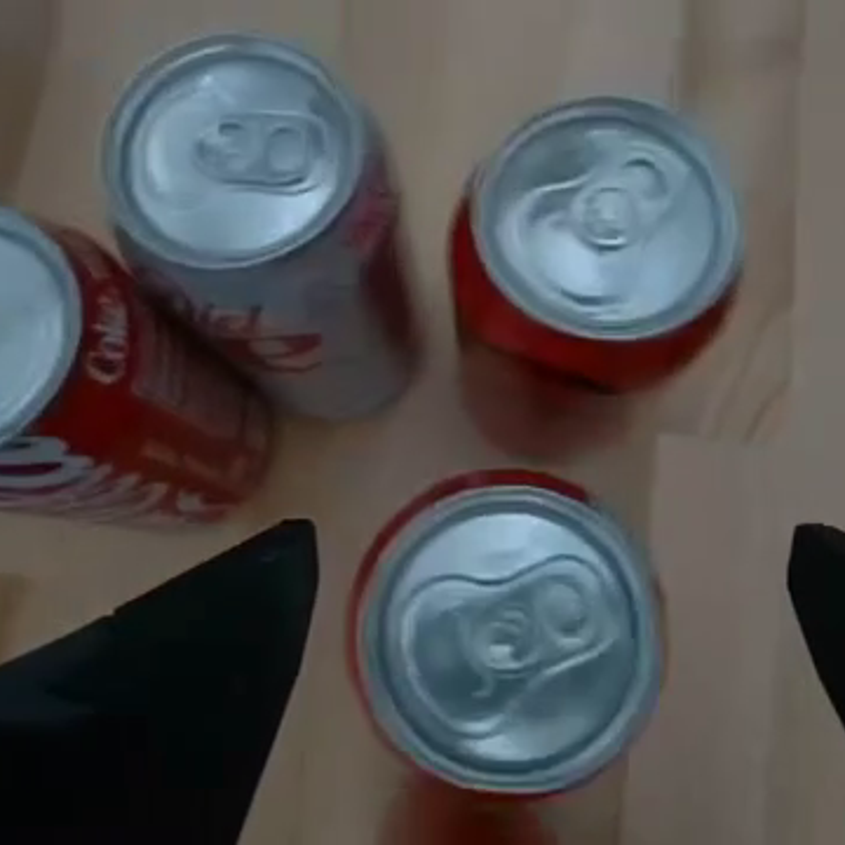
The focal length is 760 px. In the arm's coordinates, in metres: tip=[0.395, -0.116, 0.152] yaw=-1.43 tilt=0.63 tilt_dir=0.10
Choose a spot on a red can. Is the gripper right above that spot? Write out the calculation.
Red can: at (508, 632)
Where the gripper would land: (537, 584)
Error right in the picture ≈ -0.006 m
Error up in the picture ≈ -0.009 m
Picture right, in the arm's axes = (cos(yaw), sin(yaw)) = (cos(-1.43), sin(-1.43)) = (0.140, -0.990)
Picture up, in the arm's axes = (-sin(yaw), cos(yaw)) = (0.990, 0.140)
Move = error right × picture right + error up × picture up = -0.006 × (0.140, -0.990) + (-0.009) × (0.990, 0.140) = (-0.010, 0.005) m
New position = tip + move = (0.395, -0.116) + (-0.010, 0.005) = (0.385, -0.111) m
Length of the move = √((-0.010)² + 0.005²) = 0.011 m
Lined up (within 0.02 m)? 0.011 < 0.02, so yes
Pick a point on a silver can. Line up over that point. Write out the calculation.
Silver can: at (257, 214)
Where the gripper would land: (537, 584)
Error right in the picture ≈ -0.059 m
Error up in the picture ≈ 0.076 m
Picture right, in the arm's axes = (cos(yaw), sin(yaw)) = (cos(-1.43), sin(-1.43)) = (0.140, -0.990)
Picture up, in the arm's axes = (-sin(yaw), cos(yaw)) = (0.990, 0.140)
Move = error right × picture right + error up × picture up = -0.059 × (0.140, -0.990) + 0.076 × (0.990, 0.140) = (0.067, 0.069) m
New position = tip + move = (0.395, -0.116) + (0.067, 0.069) = (0.462, -0.047) m
Length of the move = √(0.067² + 0.069²) = 0.096 m
Already lined up (within 0.02 m)? 0.096 ≥ 0.02, so no
